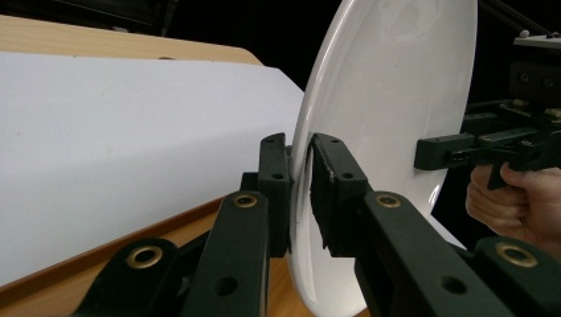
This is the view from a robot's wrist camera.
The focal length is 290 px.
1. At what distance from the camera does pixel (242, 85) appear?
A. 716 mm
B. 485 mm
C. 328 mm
B
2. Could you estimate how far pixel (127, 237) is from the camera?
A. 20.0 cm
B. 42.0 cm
A
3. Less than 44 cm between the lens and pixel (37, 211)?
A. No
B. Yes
B
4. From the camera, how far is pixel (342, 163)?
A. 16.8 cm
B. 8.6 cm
B
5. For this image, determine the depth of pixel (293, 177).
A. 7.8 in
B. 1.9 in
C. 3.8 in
C
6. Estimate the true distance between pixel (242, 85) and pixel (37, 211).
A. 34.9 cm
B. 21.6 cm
A
